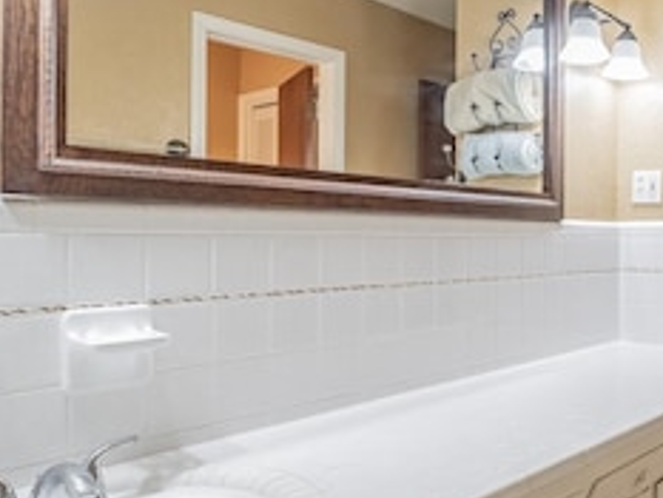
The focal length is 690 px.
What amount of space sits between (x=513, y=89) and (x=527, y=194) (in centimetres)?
30

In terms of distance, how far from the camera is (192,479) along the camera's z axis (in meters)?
1.19

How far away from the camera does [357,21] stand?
5.26ft

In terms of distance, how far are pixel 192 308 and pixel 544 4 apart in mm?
1373

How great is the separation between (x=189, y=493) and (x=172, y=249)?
41 cm

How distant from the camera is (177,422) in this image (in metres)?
1.33

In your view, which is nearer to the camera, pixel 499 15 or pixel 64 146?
pixel 64 146

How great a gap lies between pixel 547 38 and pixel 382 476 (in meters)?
1.45

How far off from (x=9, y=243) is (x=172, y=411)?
1.19 ft

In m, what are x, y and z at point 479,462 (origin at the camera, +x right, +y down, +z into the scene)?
(0.25, 0.35, 1.12)

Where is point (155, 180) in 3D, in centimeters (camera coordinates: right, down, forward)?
(-26, -11, 129)

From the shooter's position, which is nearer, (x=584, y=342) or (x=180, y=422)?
(x=180, y=422)

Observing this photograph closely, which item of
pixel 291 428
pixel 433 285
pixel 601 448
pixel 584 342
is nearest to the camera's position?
pixel 601 448

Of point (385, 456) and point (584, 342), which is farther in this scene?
point (584, 342)

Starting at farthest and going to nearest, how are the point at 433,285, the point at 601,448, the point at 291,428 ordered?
the point at 433,285
the point at 291,428
the point at 601,448

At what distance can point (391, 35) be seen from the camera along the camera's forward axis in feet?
5.42

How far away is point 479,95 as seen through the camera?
72.1 inches

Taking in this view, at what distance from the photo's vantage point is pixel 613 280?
2.20 meters

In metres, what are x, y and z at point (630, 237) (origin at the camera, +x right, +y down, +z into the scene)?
(1.02, -0.04, 2.19)

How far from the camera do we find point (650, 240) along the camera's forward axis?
2.13m

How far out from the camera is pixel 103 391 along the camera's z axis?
4.14 feet

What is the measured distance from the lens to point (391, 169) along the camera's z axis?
1.64 meters

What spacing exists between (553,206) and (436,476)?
113 centimetres
